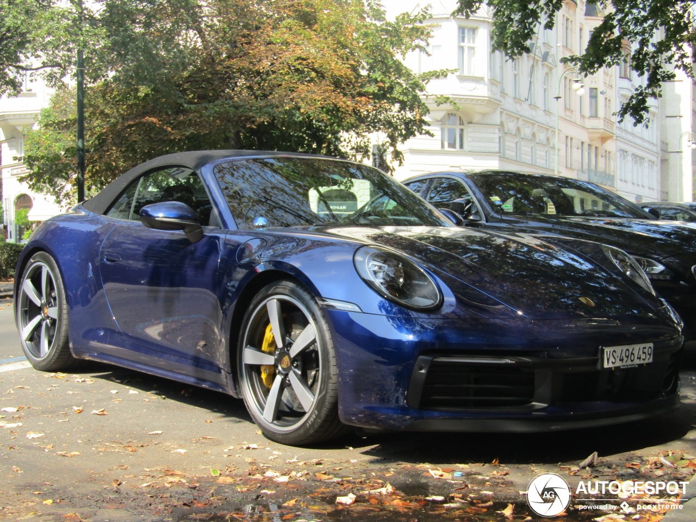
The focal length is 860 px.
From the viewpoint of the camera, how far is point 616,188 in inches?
2458

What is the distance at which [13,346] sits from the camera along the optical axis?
7285mm

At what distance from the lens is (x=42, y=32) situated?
643 inches

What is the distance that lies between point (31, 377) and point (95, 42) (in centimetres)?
1324

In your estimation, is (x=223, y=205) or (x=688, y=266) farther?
(x=688, y=266)

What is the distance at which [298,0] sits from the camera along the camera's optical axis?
74.1 ft

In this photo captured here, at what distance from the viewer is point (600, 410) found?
11.6 ft

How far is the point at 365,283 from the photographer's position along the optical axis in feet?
11.6

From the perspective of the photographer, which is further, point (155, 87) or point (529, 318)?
point (155, 87)

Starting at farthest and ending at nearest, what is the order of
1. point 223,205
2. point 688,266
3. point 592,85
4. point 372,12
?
1. point 592,85
2. point 372,12
3. point 688,266
4. point 223,205

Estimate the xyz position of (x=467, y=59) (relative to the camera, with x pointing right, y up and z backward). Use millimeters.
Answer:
(5428, 9121, -38875)

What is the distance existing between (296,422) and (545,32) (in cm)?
4820

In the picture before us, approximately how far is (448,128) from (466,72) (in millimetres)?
2674

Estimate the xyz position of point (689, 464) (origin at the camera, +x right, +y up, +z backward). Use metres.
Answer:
(1.39, -0.82, -3.49)

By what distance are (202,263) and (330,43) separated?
18.7 metres

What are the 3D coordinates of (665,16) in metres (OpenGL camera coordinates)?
(4.61, 3.55, -12.45)

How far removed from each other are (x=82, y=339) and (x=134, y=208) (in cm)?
87

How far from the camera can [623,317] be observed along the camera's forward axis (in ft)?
12.3

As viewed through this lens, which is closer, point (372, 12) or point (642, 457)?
point (642, 457)

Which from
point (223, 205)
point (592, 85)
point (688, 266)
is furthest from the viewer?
point (592, 85)

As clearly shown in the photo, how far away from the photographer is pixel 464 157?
3866 cm

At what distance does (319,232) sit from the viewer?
4.06 metres

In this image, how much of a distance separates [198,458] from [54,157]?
21727 millimetres
